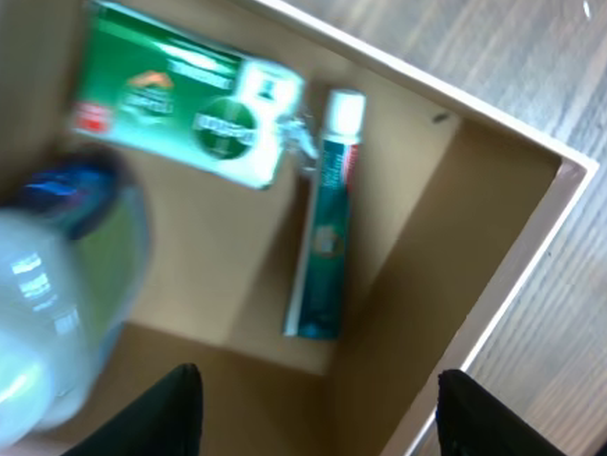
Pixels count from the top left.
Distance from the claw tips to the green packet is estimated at 5.6 inches.
